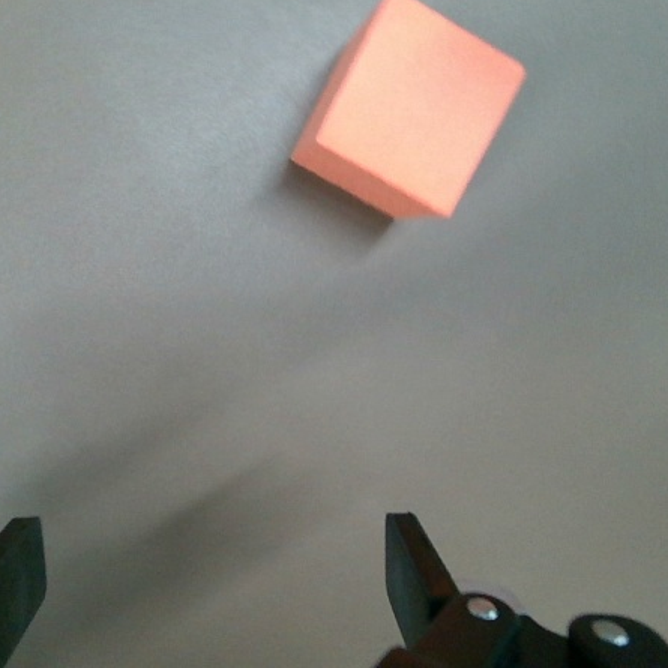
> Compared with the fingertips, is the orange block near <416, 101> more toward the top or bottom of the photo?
top
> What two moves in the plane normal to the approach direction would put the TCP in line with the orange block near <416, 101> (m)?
0.070 to the right, then 0.129 up
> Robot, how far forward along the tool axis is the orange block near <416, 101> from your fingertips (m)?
0.060
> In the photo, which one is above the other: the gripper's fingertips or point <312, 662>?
the gripper's fingertips
